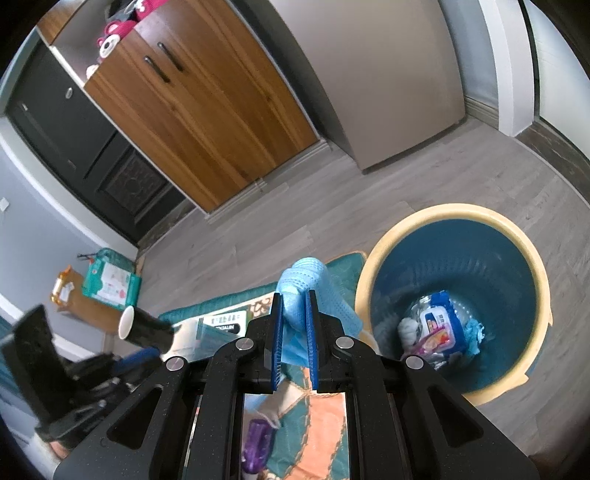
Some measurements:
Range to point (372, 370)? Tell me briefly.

Estimated at 61 mm.

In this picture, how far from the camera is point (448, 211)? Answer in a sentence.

It's about 259 mm away.

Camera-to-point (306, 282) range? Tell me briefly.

128 mm, roughly.

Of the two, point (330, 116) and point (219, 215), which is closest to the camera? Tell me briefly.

Going with point (330, 116).

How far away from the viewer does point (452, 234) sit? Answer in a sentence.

I'd say 278 mm.

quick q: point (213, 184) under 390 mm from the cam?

nope

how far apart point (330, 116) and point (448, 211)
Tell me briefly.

Approximately 542 mm.

